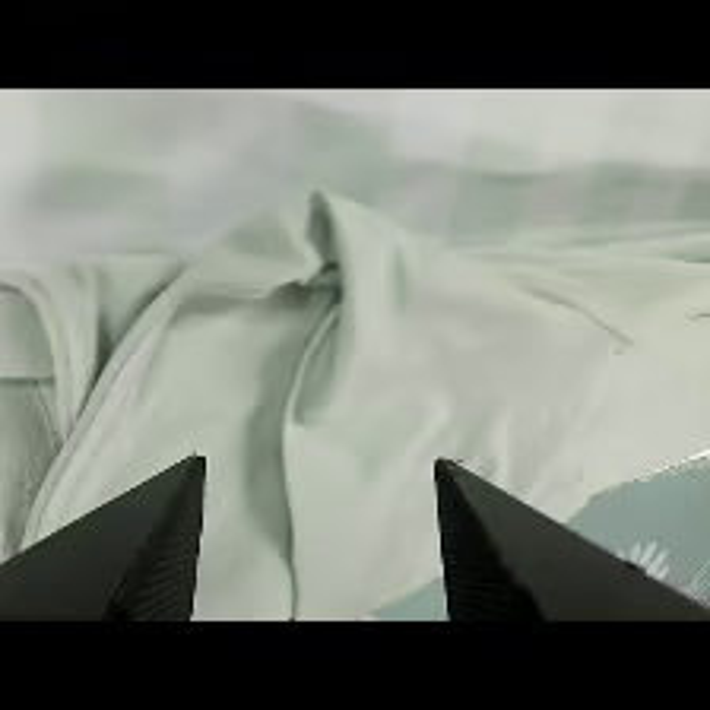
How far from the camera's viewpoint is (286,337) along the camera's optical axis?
10.85 inches

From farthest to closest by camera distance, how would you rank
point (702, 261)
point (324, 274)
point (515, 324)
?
1. point (702, 261)
2. point (515, 324)
3. point (324, 274)

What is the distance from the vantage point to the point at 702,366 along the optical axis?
1.503 feet

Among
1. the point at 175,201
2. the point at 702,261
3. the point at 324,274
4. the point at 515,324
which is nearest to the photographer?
the point at 175,201

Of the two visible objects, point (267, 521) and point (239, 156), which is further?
point (267, 521)

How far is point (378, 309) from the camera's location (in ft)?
0.966

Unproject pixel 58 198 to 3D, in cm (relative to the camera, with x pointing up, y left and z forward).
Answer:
(4.7, 7.6, 21.2)

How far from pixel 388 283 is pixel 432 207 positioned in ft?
0.110

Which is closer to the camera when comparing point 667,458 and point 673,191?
point 673,191

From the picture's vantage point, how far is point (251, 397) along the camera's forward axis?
0.277 meters

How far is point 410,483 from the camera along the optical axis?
0.338 meters

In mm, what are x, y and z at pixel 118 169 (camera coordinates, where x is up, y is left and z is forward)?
(57, 61, 218)

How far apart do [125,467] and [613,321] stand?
255mm

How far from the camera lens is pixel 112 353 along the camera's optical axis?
0.239 metres

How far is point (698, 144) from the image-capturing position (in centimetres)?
37.3

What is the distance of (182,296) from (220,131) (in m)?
0.053

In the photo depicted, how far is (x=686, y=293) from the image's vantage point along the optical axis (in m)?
0.417

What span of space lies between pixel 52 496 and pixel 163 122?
123 millimetres

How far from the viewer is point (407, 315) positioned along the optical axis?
0.305m

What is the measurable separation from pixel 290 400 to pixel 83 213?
0.103 m

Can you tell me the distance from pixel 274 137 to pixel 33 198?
0.252 ft

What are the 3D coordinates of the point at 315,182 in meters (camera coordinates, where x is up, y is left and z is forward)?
(0.063, 0.005, 0.257)

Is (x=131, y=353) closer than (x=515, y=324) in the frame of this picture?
Yes
